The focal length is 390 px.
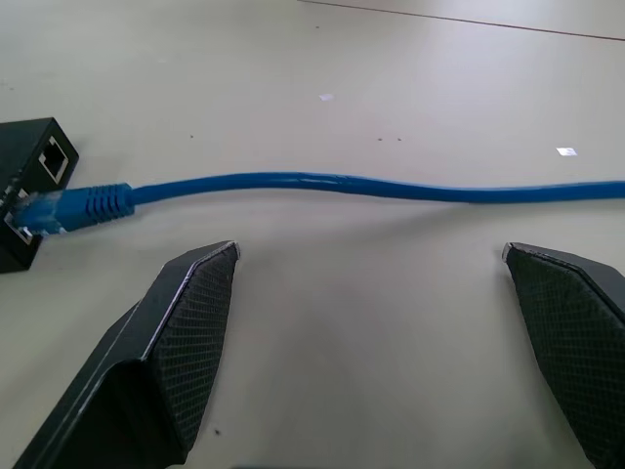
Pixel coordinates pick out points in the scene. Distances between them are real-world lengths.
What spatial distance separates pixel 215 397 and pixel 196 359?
0.02m

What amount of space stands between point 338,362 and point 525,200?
75 millimetres

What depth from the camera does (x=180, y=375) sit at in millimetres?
65

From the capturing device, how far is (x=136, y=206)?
0.12 metres

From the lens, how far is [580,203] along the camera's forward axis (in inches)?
4.51

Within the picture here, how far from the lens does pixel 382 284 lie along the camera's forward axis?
0.334 ft

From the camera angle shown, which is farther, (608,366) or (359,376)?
(359,376)

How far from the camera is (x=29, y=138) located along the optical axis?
0.12m

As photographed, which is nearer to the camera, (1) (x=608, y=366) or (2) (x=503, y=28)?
(1) (x=608, y=366)

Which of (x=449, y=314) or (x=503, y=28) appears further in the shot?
(x=503, y=28)

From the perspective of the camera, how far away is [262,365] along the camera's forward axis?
0.295 feet

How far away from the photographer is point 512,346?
9.2cm

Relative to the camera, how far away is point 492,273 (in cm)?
10.3

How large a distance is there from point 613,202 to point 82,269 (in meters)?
0.16

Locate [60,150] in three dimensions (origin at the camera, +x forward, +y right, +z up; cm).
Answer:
(13.3, -8.6, 2.9)

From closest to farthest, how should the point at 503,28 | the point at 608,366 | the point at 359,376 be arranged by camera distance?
the point at 608,366
the point at 359,376
the point at 503,28

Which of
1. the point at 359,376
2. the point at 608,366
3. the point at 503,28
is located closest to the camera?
the point at 608,366

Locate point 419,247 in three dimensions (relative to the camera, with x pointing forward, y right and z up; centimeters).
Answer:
(10.9, 3.2, -0.4)

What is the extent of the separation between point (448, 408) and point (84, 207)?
0.11 m

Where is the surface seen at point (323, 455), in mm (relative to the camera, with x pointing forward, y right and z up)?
(78, 3, -45)

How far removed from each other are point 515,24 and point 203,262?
20.5 centimetres

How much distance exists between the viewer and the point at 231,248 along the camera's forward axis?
99 mm

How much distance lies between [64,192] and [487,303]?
0.400ft
